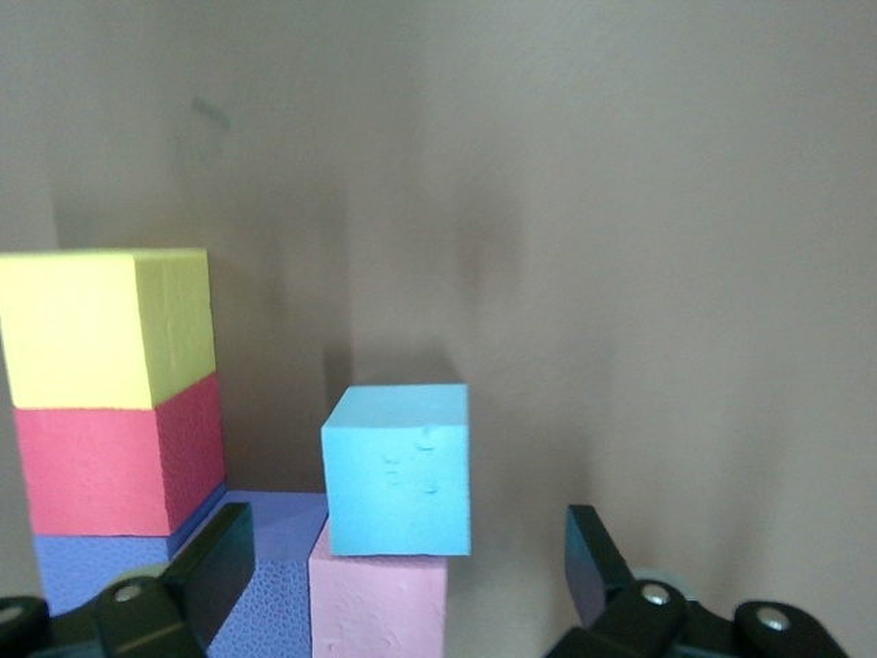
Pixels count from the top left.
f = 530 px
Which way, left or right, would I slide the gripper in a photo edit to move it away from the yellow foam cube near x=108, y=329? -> Right
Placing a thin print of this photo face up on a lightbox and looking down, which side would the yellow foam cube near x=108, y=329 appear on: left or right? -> Left
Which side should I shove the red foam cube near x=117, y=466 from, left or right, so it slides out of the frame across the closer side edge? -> Right
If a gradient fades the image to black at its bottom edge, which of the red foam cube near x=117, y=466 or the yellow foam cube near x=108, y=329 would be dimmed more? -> The red foam cube
